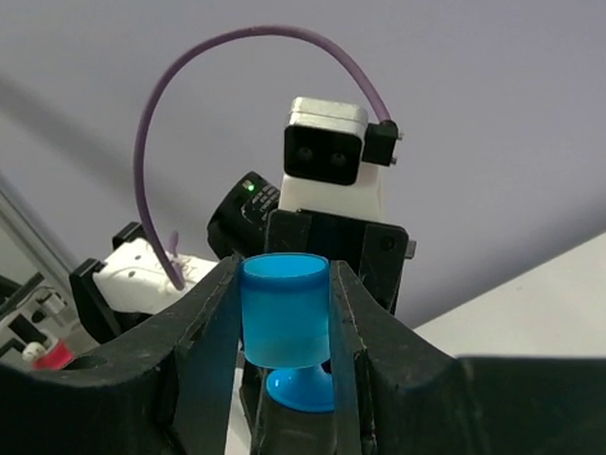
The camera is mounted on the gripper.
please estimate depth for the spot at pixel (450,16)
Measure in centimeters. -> 70.6
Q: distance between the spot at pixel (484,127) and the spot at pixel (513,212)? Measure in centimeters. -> 15.5
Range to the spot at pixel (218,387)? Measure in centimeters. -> 11.5
